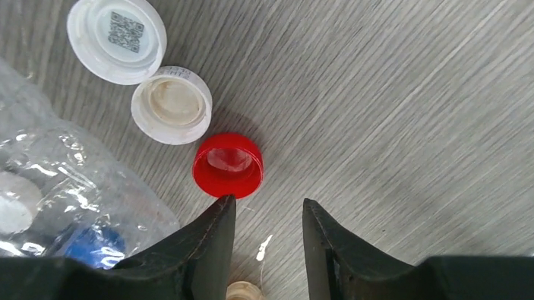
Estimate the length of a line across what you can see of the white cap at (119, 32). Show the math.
Actual size: about 3.2 cm
Opposite edges: (86, 67), (149, 3)
Size in pixels = sqrt((149 - 86)^2 + (67 - 3)^2) = 90 px
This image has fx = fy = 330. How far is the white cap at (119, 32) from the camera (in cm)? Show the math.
Distance from the camera = focal length * actual size / size in pixels = 330 * 3.2 / 90 = 11.7 cm
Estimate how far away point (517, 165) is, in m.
0.168
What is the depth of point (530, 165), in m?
0.168
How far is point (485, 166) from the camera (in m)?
0.167
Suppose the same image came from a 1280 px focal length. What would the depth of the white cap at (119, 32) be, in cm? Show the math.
Distance from the camera = focal length * actual size / size in pixels = 1280 * 3.2 / 90 = 45.5 cm
